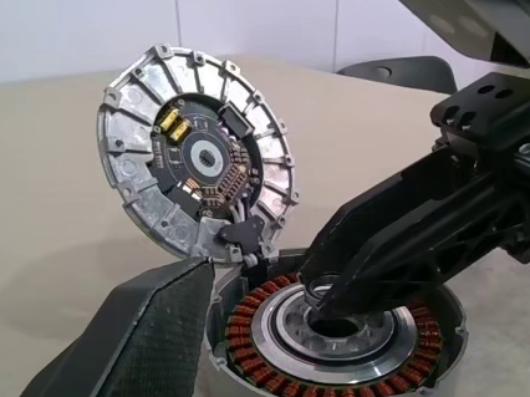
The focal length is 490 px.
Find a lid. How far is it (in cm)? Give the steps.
Pixel: (198, 162)
Edges: (124, 72), (274, 248)
Size in pixels = sqrt((274 - 124)^2 + (248 - 72)^2) = 231 px
Physical size ≈ 8.6 cm
Distance from the camera = focal length * physical size / size in pixels = 490 * 8.6 / 231 = 18.2 cm
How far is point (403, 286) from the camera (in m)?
0.154
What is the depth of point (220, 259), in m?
0.188
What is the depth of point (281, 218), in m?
0.210
